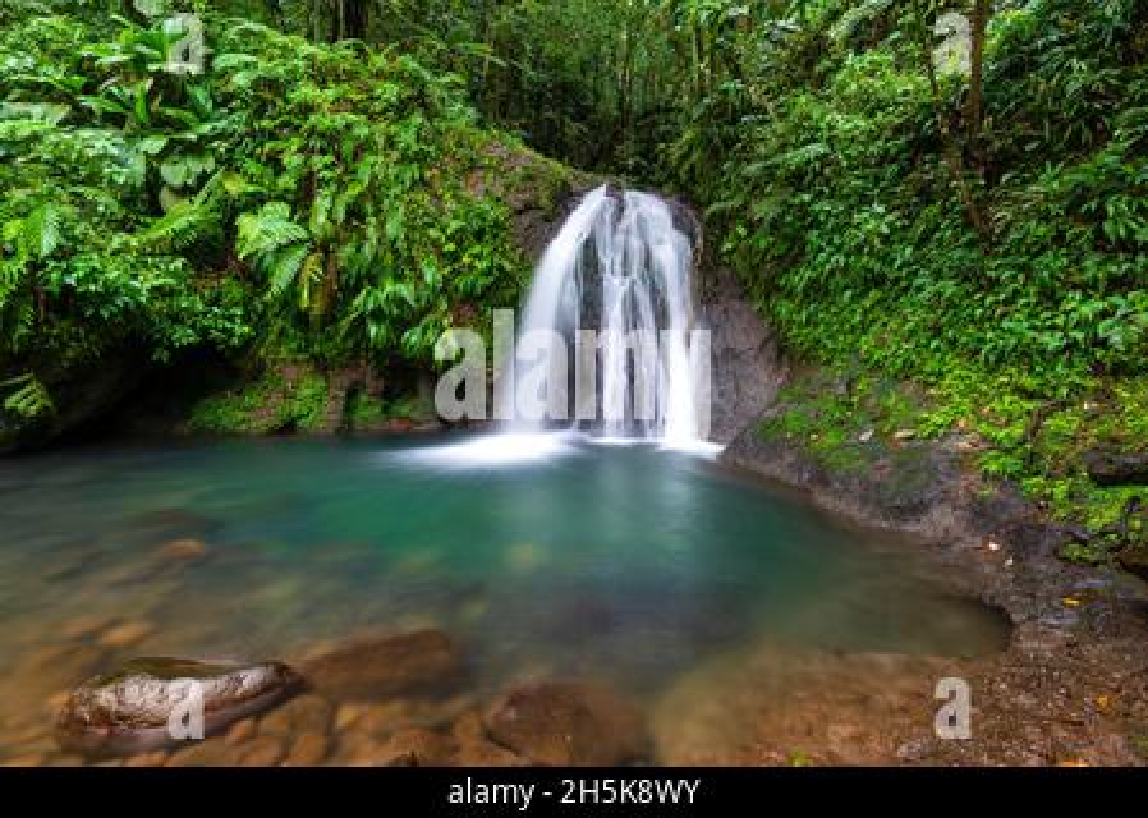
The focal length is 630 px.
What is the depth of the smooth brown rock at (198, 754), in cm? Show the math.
Edges: (171, 756), (238, 756)
Actual span: about 23.3 cm
Span in the image = 238 - 171 = 67 px
Distance = focal length * actual span / span in the image = 630 * 23.3 / 67 = 219.1 cm
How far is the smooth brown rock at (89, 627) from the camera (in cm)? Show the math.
Edges: (61, 635), (118, 617)
Actual span: about 30.4 cm
Span in the image = sqrt((118 - 61)^2 + (635 - 617)^2) = 60 px
Distance = focal length * actual span / span in the image = 630 * 30.4 / 60 = 319.2 cm
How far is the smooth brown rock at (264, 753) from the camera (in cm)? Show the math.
Edges: (243, 755), (282, 755)
Actual span: about 13.7 cm
Span in the image = 282 - 243 = 39 px
Distance = focal length * actual span / span in the image = 630 * 13.7 / 39 = 221.3 cm
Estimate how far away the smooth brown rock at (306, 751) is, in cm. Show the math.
Edges: (283, 764), (327, 737)
Actual span: about 18.8 cm
Span in the image = sqrt((327 - 283)^2 + (764 - 737)^2) = 52 px
Distance = focal length * actual span / span in the image = 630 * 18.8 / 52 = 227.8 cm
